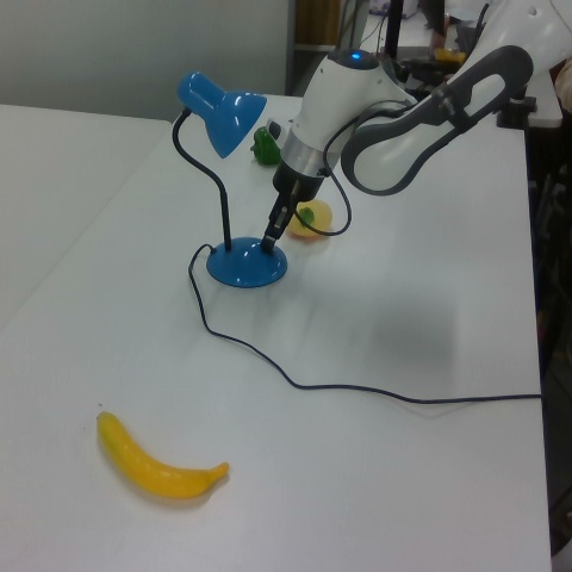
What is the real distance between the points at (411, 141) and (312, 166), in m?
0.18
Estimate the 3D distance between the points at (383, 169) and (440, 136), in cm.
8.0
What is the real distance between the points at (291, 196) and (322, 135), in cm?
11.5
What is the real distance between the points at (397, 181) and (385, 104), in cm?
12.2
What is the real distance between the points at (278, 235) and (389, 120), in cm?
27.5
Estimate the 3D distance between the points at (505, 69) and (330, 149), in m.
0.26
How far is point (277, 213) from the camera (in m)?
1.14
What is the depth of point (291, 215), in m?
1.16
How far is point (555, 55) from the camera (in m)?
0.86
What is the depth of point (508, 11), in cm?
86.7
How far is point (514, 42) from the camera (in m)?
0.85
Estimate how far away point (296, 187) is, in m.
1.10
